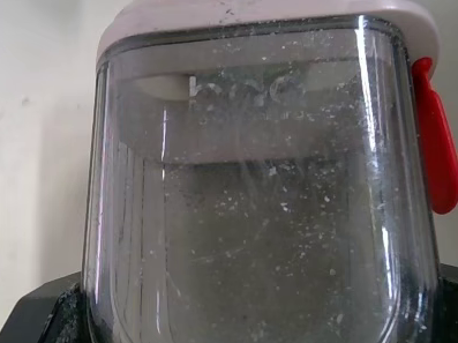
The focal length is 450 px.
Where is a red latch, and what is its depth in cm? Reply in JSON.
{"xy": [436, 150], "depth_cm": 8.9}
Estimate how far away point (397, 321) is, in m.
0.07
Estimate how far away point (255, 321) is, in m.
0.08
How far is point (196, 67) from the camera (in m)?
0.09
